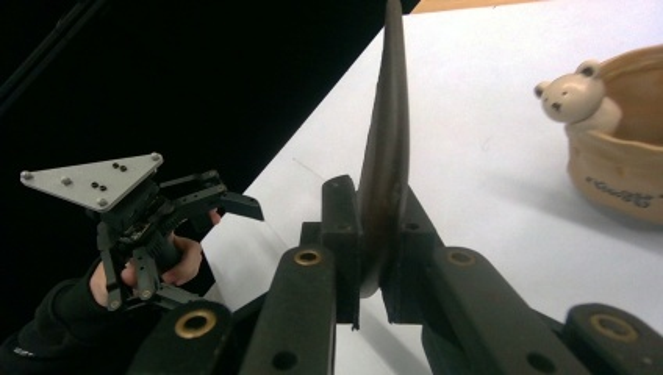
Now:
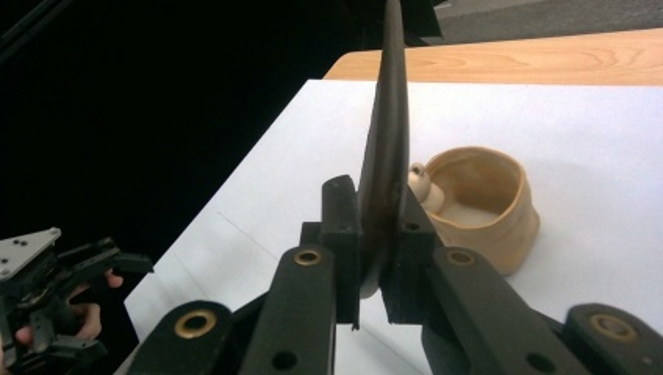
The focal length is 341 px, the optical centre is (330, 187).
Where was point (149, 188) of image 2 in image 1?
[221, 141]
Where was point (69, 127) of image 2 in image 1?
[150, 77]
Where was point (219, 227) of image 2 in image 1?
[295, 172]
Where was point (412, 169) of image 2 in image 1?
[578, 72]
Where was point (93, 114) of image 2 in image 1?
[171, 65]
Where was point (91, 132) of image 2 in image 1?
[169, 82]
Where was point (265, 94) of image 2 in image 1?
[335, 46]
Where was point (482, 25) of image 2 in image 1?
out of view
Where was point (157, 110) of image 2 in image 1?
[229, 61]
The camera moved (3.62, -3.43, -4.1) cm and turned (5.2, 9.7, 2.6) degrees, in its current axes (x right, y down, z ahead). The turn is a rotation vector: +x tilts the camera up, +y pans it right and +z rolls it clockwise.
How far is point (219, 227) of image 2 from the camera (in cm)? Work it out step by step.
In image 1: (295, 172)
Lens distortion: small
Corrected for the turn = (295, 172) rotated by (-5.2, -9.7, -2.6) degrees = (235, 206)
Shift in y = 206 - 227 = -21 px
Pixels from centre = 206 - 187 = 19 px
Depth = (focal length * move down - pixels from centre * move ahead) / shift = (341 * (-3.43) - 19 * (-4.1)) / (-21) = (-1169.63 - (-77.9)) / (-21) = -1091.73 / (-21) = 52.0 cm
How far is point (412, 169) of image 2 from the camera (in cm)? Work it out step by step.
In image 1: (578, 72)
Lens distortion: small
Corrected for the turn = (578, 72) rotated by (-5.2, -9.7, -2.6) degrees = (490, 106)
Shift in x = 490 - 412 = 78 px
Pixels from centre = 490 - 330 = 160 px
Depth = (focal length * move right - pixels from centre * move ahead) / shift = (341 * 3.62 - 160 * (-4.1)) / 78 = (1234.42 - (-656)) / 78 = 1890.42 / 78 = 24.2 cm
